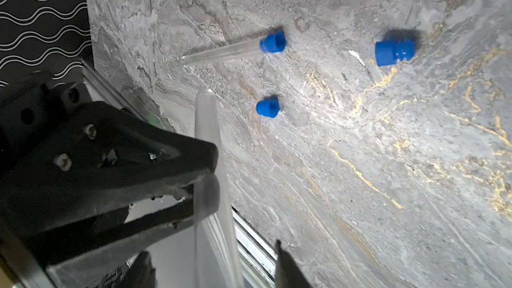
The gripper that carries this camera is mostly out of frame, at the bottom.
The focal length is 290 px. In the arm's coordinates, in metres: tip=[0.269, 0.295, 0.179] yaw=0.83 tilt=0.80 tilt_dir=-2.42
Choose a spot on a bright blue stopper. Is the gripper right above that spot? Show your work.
Bright blue stopper: pixel (394, 51)
Where the gripper would land: (391, 115)
Gap right in the picture: about -0.004 m
Gap up in the picture: about 0.044 m
Picture right, in the arm's axes = (cos(yaw), sin(yaw)) = (cos(0.83), sin(0.83)) = (0.675, 0.738)
Picture up, in the arm's axes = (-sin(yaw), cos(yaw)) = (-0.738, 0.675)
Move = gap right * picture right + gap up * picture up = -0.004 * (0.675, 0.738) + 0.044 * (-0.738, 0.675) = (-0.035, 0.027) m
Target = tip + move = (0.269, 0.295) + (-0.035, 0.027) = (0.234, 0.322) m
Length of the move = sqrt((-0.035)^2 + 0.027^2) = 0.044 m
Lined up (within 0.02 m)? 0.044 >= 0.02, so no
